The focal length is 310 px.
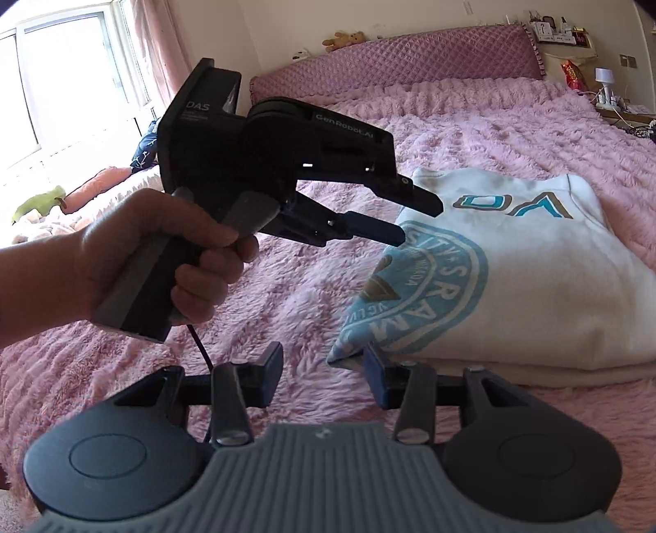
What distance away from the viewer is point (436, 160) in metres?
0.561

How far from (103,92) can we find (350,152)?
105.27 inches

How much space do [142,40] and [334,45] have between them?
134.9 centimetres

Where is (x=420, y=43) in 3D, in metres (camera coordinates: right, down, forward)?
(0.618, -1.484, 1.480)

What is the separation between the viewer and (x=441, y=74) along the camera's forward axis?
59.68 inches

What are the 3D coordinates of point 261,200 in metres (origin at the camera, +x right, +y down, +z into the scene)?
(-0.035, -0.042, 0.168)

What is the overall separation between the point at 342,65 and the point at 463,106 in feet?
3.241

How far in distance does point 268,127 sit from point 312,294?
172mm

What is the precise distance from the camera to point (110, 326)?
0.405ft

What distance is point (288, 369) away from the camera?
0.707 ft

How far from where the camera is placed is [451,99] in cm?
128.8

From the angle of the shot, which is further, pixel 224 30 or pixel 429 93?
pixel 224 30

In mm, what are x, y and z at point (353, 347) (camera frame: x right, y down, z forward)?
(19, 45, 191)

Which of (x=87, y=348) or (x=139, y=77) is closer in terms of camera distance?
(x=87, y=348)

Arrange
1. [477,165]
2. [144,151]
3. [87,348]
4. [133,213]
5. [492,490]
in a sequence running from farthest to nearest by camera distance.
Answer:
[144,151] → [477,165] → [87,348] → [133,213] → [492,490]

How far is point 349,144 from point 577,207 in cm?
25.1

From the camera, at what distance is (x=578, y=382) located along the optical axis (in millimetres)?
131

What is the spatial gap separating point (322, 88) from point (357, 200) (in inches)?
72.27

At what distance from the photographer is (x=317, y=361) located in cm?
21.5

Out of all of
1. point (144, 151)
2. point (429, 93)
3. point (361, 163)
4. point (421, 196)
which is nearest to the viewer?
point (361, 163)

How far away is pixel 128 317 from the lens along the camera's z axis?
0.419ft

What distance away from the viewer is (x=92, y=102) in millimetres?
1556

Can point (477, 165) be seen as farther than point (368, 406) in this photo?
Yes
